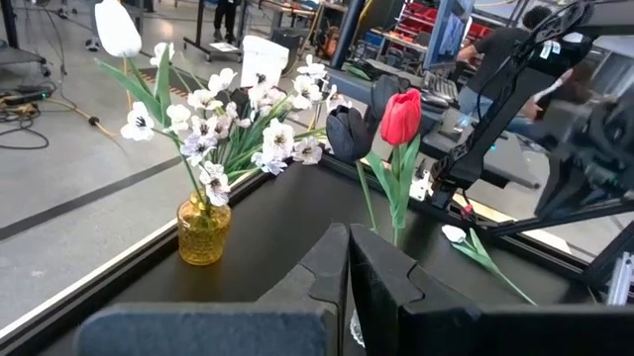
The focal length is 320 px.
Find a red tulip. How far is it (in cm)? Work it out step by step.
Pixel: (401, 115)
Opposite edges: (400, 94), (400, 143)
Size in pixels = 143 - 94 = 49 px
True size ≈ 4.1 cm
Distance = focal length * true size / size in pixels = 320 * 4.1 / 49 = 26.8 cm
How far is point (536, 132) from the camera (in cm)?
39.2
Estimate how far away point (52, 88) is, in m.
2.517
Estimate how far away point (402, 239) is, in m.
0.642
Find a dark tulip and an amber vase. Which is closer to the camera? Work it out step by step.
Dark tulip: at (349, 134), depth ≈ 26.0 cm
Amber vase: at (203, 218), depth ≈ 42.6 cm
Depths: 26.0 < 42.6
Closer to the camera: dark tulip
